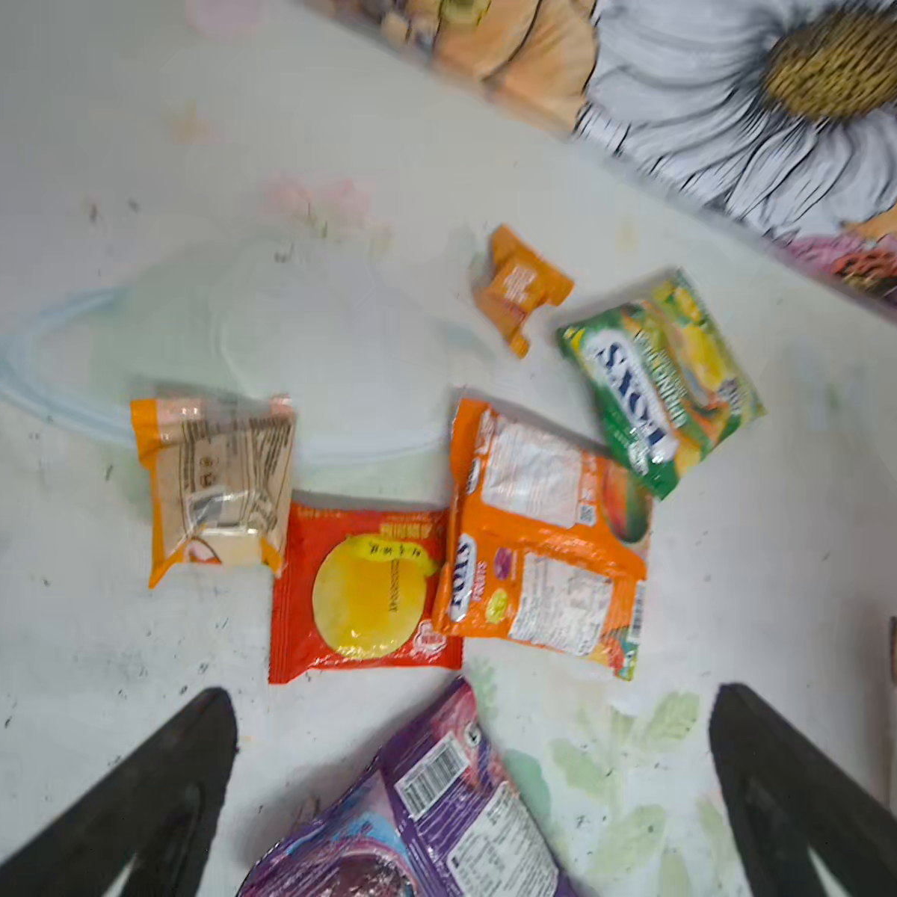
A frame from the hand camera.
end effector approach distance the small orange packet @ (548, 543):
0.18 m.
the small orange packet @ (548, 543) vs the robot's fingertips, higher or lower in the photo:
Higher.
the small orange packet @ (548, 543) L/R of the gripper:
Right.
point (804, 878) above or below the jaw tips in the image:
Below.
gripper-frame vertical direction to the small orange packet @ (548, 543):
Down.
